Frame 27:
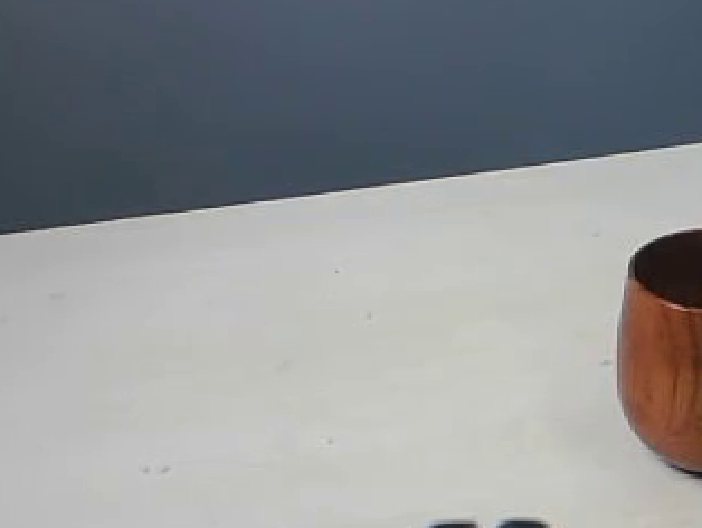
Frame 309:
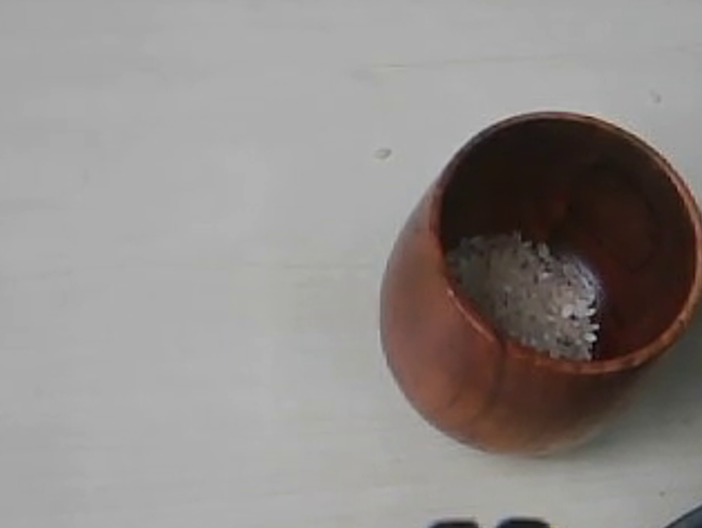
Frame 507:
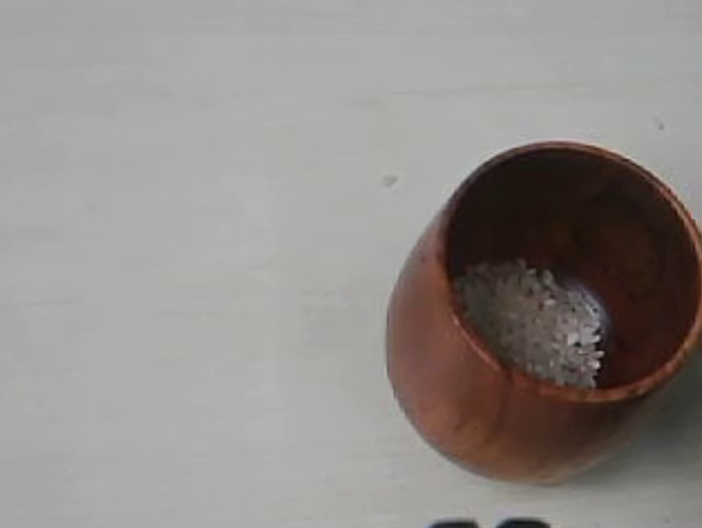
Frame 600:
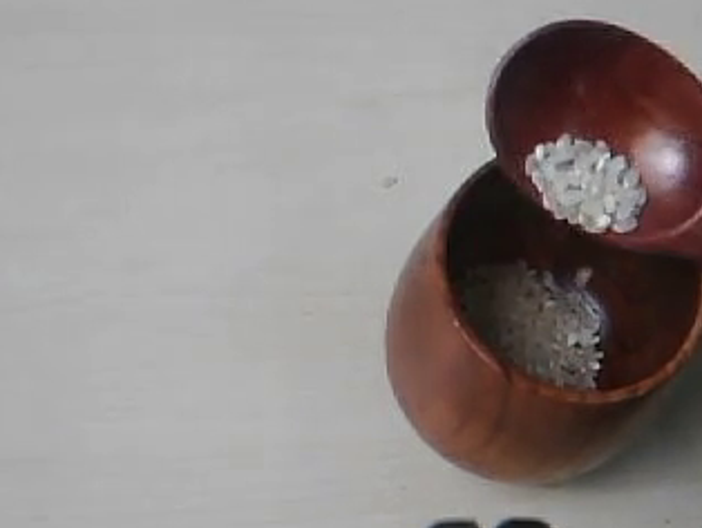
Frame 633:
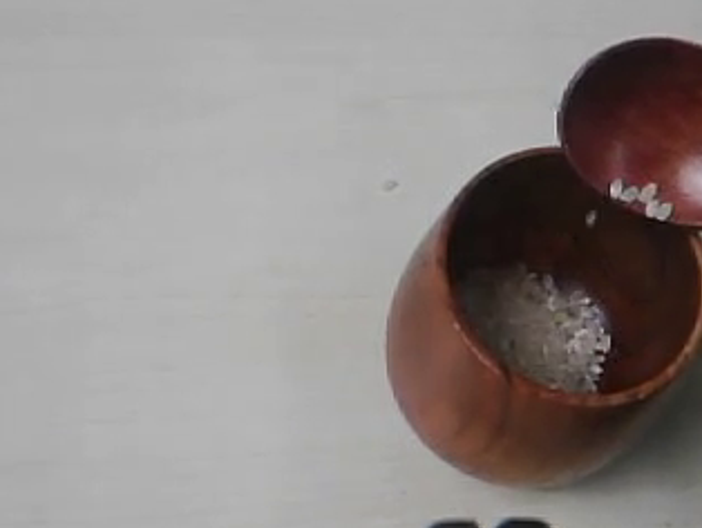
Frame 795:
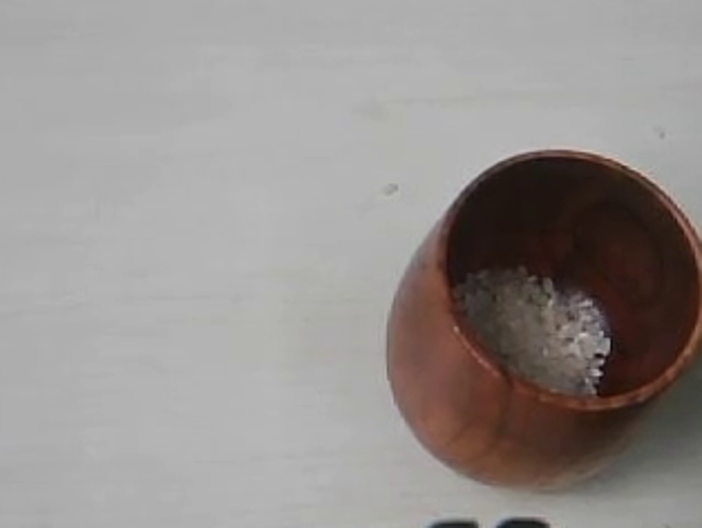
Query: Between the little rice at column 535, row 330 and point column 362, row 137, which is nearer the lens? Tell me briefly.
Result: Looks like the little rice at column 535, row 330.
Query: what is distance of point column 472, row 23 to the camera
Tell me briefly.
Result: Roughly 0.374 meters from the viewpoint.
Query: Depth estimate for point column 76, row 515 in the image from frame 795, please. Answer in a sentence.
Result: That's 0.288 meters.
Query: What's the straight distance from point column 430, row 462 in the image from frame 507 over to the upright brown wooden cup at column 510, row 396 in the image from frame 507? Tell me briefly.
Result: Estimated: 0.072 meters.
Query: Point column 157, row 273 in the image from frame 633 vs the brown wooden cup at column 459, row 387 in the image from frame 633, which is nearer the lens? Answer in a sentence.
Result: The brown wooden cup at column 459, row 387 in the image from frame 633 is nearer.
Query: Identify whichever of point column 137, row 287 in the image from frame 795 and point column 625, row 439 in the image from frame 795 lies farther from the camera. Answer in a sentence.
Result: Point column 137, row 287 in the image from frame 795 lies farther out.
